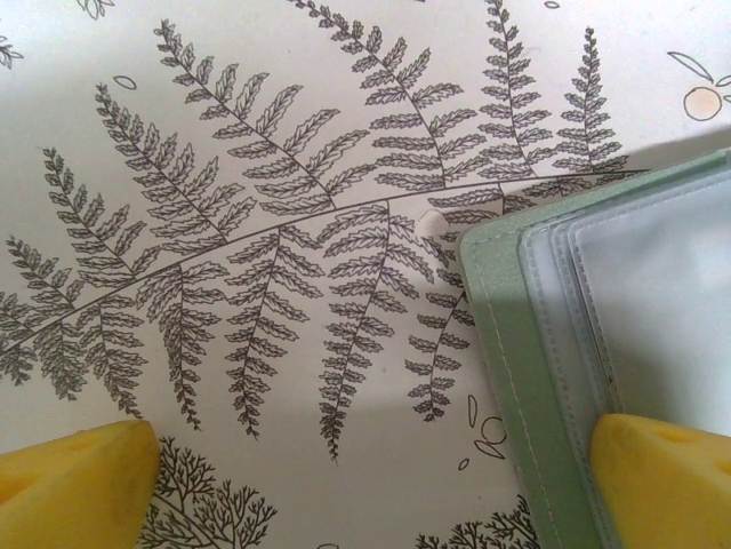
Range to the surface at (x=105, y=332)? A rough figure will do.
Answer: 96 millimeters.
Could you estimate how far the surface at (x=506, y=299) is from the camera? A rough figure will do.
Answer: 96 millimeters.
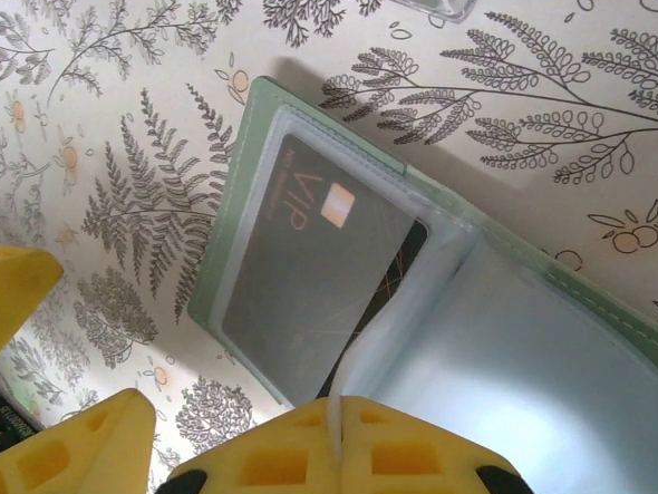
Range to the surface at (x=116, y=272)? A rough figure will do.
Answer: 220 millimeters.
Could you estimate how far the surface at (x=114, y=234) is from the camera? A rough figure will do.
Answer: 215 millimeters.
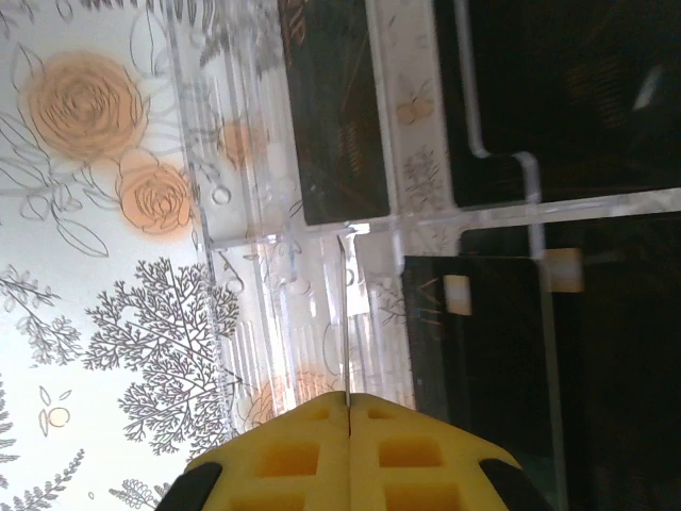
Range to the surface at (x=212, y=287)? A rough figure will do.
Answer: 167 millimeters.
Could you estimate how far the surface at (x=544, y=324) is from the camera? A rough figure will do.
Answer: 100 millimeters.
